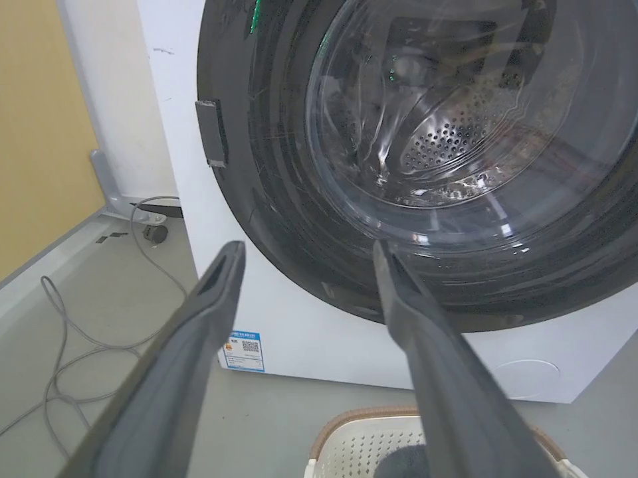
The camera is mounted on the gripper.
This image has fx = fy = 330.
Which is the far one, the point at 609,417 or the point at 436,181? The point at 609,417
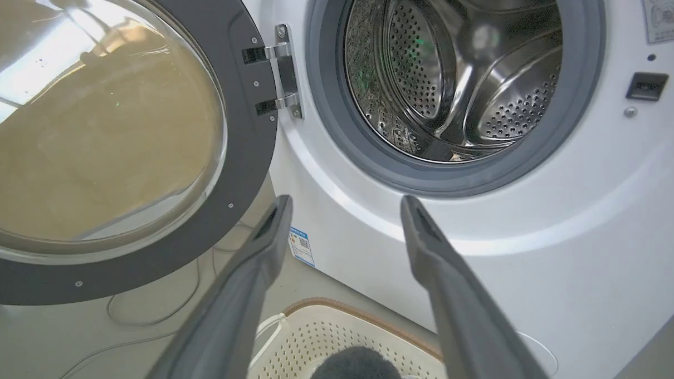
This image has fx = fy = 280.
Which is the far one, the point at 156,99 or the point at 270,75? The point at 270,75
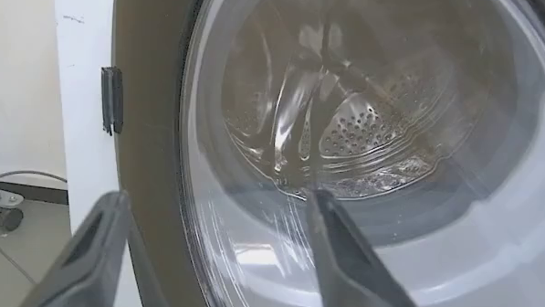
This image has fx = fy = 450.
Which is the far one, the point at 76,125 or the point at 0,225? The point at 0,225
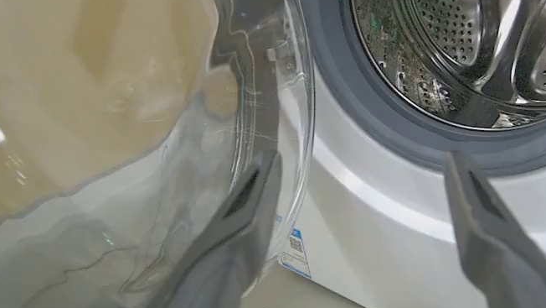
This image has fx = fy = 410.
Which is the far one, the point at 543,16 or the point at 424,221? The point at 543,16
